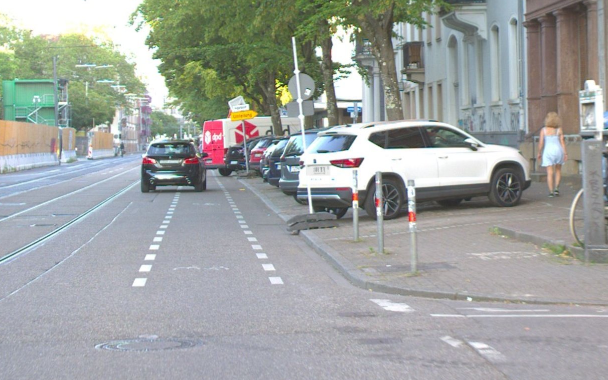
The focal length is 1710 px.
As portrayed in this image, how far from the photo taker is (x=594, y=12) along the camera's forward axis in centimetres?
3796

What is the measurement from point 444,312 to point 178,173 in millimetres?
35538

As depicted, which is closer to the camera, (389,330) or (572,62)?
(389,330)

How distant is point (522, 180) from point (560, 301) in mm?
15345

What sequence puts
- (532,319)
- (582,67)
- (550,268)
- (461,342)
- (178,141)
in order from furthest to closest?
(178,141) > (582,67) > (550,268) > (532,319) > (461,342)

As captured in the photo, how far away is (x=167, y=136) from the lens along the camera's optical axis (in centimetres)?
4939

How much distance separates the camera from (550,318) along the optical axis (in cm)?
1337

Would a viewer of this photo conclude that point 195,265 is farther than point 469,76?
No

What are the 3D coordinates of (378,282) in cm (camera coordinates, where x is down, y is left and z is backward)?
(89, -72, -1661)

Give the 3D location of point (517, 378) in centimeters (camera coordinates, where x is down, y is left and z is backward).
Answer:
(114, -129, -1036)

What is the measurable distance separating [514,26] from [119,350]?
1386 inches

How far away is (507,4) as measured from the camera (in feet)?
154

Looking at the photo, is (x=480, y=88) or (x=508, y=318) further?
(x=480, y=88)

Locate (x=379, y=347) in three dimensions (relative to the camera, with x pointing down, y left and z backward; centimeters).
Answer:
(111, -53, -1207)

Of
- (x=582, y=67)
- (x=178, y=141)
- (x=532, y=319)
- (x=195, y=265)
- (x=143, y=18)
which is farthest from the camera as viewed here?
(x=143, y=18)

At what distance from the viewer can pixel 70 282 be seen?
1790 cm

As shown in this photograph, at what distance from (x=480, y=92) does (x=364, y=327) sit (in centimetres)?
4007

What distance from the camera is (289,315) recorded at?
1421cm

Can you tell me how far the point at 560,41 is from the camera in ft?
131

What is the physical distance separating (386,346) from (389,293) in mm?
3888

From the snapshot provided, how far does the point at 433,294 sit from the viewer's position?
50.8 ft

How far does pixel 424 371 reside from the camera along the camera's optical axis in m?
10.6

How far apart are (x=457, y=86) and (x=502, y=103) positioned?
8.35 m
